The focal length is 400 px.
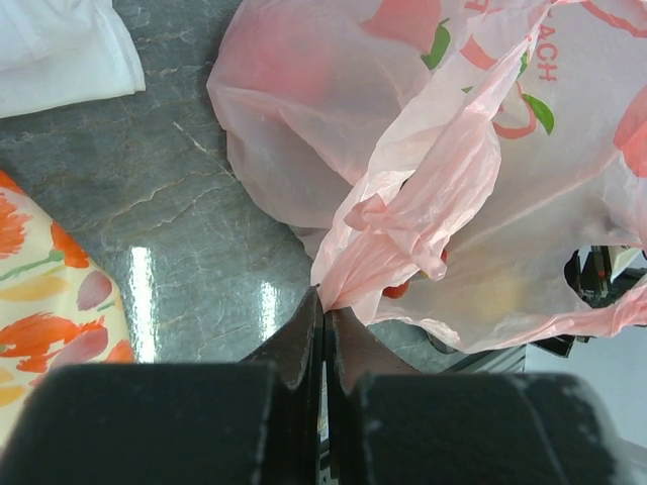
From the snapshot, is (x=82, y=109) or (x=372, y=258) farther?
(x=82, y=109)

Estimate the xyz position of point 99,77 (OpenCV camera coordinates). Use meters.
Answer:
(-0.143, -0.104, 0.244)

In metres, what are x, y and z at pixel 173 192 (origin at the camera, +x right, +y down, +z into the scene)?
(-0.117, -0.039, 0.296)

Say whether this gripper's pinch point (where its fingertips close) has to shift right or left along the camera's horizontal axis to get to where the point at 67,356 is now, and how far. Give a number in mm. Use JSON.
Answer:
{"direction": "left", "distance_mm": 143}

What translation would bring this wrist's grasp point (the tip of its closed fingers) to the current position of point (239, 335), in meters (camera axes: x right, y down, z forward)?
(-0.079, 0.064, 0.204)

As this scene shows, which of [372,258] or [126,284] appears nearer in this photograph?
[372,258]

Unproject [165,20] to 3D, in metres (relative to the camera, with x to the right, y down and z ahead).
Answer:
(-0.116, -0.158, 0.277)

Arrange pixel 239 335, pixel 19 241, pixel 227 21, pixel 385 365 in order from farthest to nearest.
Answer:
pixel 239 335, pixel 227 21, pixel 19 241, pixel 385 365

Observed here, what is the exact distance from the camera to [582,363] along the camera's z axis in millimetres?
824

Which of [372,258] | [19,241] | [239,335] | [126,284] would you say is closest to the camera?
[372,258]

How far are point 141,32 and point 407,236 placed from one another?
9.92 inches

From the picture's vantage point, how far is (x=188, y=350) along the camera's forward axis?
321 millimetres

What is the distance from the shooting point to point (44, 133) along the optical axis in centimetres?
23.7

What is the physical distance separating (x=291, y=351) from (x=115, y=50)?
253 millimetres

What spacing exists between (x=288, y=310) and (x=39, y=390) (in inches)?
14.22

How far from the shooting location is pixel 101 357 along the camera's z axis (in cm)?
23.2

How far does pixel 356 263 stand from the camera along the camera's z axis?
0.124m

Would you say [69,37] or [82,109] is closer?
[69,37]

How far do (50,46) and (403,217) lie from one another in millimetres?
223

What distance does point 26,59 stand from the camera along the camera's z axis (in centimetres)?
20.9

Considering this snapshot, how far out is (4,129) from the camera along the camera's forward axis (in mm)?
224

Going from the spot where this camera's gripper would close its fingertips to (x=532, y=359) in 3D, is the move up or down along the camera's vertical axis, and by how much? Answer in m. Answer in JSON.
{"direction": "down", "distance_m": 0.245}

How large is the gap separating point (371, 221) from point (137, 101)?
0.742 ft

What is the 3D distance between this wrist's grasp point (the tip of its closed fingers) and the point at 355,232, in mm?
32

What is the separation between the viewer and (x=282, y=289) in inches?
15.00

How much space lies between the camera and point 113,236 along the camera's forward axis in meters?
0.271
